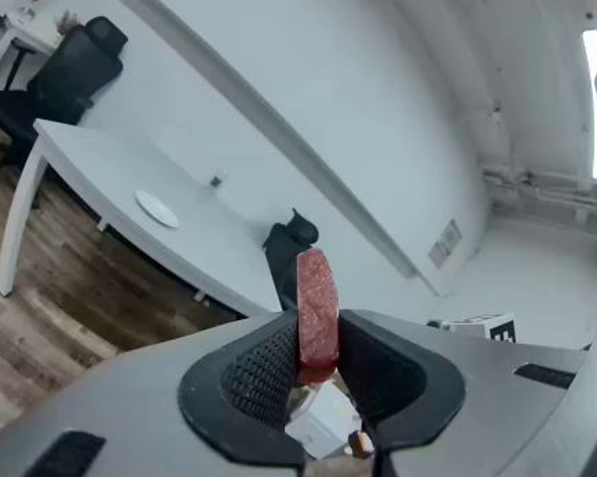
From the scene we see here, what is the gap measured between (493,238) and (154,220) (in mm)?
3644

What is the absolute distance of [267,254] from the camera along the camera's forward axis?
3.926ft

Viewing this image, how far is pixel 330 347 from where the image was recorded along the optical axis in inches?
4.03

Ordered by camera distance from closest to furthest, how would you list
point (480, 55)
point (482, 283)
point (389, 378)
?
point (389, 378), point (480, 55), point (482, 283)

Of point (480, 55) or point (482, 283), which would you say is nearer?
point (480, 55)

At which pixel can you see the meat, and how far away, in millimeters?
[315,311], 107 millimeters

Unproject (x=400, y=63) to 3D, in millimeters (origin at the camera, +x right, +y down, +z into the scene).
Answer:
(876, -1491, 1292)

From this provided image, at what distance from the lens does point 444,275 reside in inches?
93.25

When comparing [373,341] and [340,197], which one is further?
[340,197]

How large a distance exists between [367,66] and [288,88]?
70.7 centimetres

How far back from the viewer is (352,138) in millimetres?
1416

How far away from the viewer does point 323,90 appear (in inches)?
48.55

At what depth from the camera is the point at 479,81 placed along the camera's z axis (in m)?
1.181

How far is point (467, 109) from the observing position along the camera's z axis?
1526 millimetres

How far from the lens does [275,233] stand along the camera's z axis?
4.099ft

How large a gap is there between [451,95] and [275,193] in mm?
2100

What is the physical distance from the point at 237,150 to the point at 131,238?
1065 millimetres

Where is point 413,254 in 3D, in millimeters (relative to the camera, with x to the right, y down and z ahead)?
(1208, 198, 2025)
